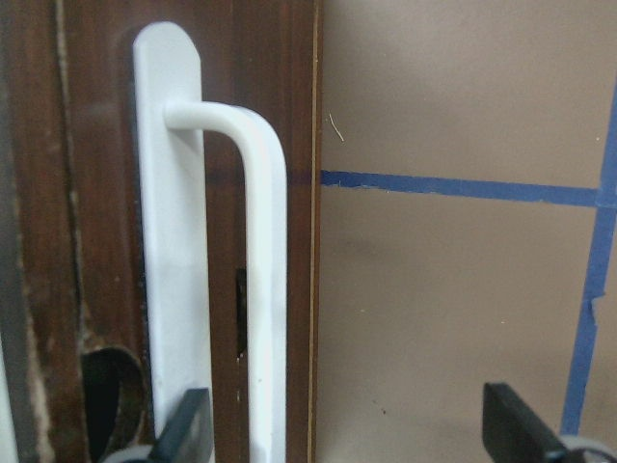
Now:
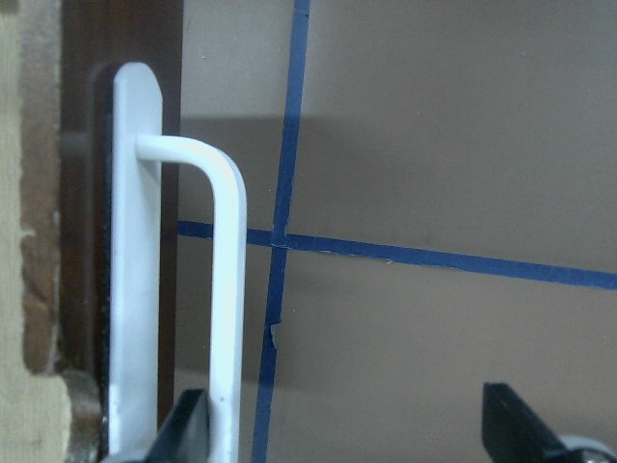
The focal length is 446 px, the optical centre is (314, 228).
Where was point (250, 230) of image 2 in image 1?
[565, 188]
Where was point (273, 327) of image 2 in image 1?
[594, 301]
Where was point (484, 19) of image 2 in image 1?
out of view
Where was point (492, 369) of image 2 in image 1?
out of view
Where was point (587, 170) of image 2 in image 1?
out of view
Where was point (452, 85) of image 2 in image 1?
out of view
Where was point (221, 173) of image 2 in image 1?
moved
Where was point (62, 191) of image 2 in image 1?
moved
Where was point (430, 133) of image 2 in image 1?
out of view
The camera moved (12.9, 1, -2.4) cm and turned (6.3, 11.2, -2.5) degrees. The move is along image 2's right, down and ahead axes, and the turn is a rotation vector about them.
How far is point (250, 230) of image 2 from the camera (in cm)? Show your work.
Match in image 1: (565, 188)
Lens distortion: small
Without the rotation = (565, 188) rotated by (-6.3, -11.2, 2.5) degrees = (460, 247)
Shift in x = 460 − 250 = 210 px
Pixels from centre = 460 − 314 = 146 px
Depth = (focal length × move right − pixels from centre × move ahead) ÷ shift = (446 × 12.9 − 146 × (-2.4)) ÷ 210 = (5753.4 − (-350.4)) ÷ 210 = 6103.8 ÷ 210 = 29.1 cm
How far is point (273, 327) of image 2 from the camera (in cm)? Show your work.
Match in image 1: (594, 301)
Lens distortion: small
Without the rotation = (594, 301) rotated by (-6.3, -11.2, 2.5) degrees = (485, 353)
Shift in x = 485 − 273 = 212 px
Pixels from centre = 485 − 314 = 171 px
Depth = (focal length × move right − pixels from centre × move ahead) ÷ shift = (446 × 12.9 − 171 × (-2.4)) ÷ 212 = (5753.4 − (-410.4)) ÷ 212 = 6163.8 ÷ 212 = 29.1 cm
